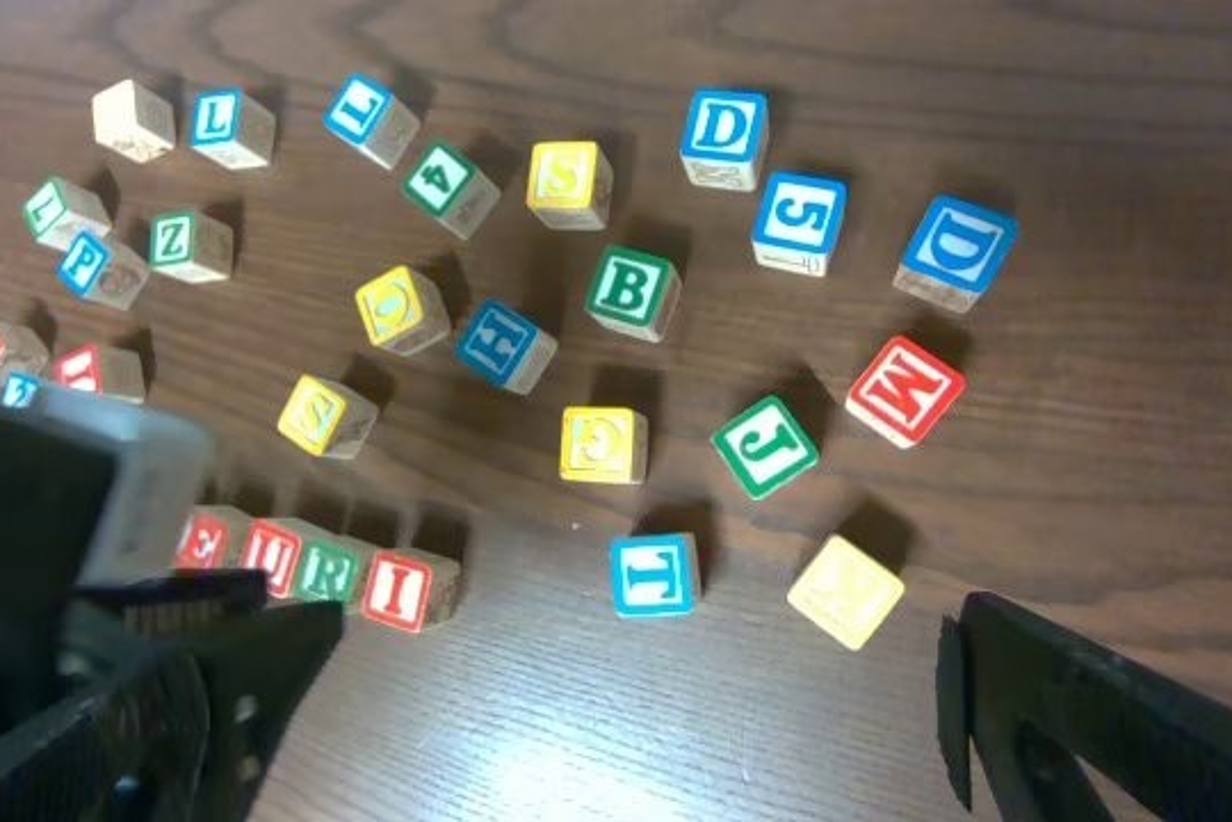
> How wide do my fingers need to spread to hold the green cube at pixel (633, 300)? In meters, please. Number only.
0.036
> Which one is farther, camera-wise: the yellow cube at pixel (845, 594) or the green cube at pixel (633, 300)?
green cube
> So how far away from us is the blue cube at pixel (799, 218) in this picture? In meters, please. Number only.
0.290
